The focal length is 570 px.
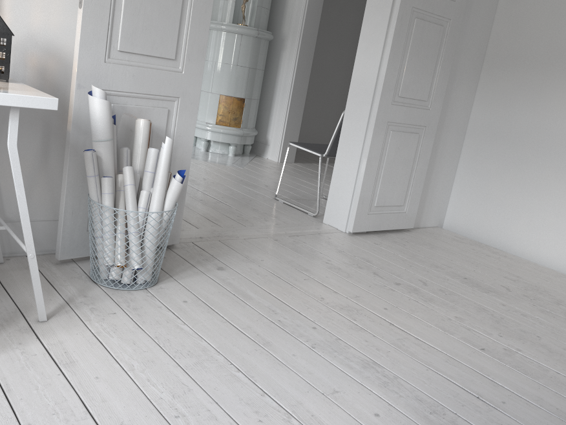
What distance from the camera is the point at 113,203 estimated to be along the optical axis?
2.32 meters

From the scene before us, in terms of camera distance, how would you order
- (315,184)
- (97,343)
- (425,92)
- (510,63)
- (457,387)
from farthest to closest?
(315,184) → (510,63) → (425,92) → (457,387) → (97,343)

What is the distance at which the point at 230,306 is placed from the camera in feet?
7.82

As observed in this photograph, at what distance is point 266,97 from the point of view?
6.38 meters

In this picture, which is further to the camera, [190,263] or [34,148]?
[190,263]

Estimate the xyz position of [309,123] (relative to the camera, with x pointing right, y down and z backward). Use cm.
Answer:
(35, -117, -750)

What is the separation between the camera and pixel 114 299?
225 centimetres

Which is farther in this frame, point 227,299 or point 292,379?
point 227,299

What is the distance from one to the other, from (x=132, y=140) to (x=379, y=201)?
6.24 ft

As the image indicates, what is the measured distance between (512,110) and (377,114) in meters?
1.18

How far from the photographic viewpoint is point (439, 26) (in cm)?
376

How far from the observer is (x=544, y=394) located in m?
2.14

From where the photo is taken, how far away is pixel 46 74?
7.69 ft

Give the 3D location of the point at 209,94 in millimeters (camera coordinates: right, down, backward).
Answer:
(-772, -1226, -5924)

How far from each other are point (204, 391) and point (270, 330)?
0.54m

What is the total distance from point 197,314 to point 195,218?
4.51 ft

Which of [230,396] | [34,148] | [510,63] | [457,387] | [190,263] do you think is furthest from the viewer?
[510,63]

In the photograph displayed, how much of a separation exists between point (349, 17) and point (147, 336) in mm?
6285

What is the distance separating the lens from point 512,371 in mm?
2278

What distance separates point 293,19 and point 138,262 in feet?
14.3

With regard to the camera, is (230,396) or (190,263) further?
(190,263)

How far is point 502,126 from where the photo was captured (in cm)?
421

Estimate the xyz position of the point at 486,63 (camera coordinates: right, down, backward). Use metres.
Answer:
(1.51, -1.11, -4.28)
